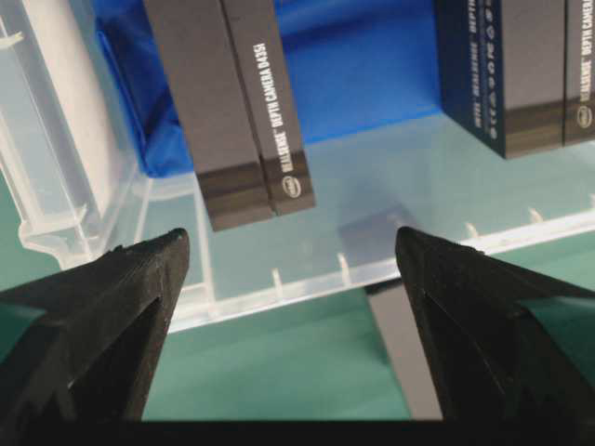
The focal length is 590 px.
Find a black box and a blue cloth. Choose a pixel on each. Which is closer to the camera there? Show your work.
Black box: pixel (219, 45), depth ≈ 26.6 cm
Blue cloth: pixel (363, 64), depth ≈ 37.6 cm
Compare the depths: 26.6 < 37.6
Closer: black box
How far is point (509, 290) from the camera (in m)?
0.110
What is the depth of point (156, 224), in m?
0.333
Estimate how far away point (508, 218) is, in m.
0.284
